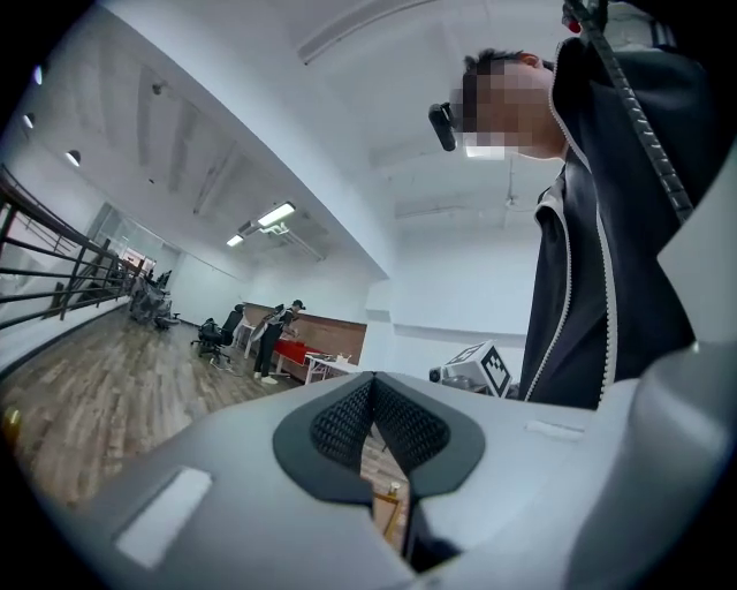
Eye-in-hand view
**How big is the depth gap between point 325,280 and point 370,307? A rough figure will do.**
1.1 m

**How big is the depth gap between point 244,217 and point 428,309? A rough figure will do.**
1.5 m

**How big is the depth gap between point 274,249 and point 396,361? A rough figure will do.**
2.6 m

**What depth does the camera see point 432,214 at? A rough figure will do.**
2.5 m

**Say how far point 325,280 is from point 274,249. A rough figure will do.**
2.6 m

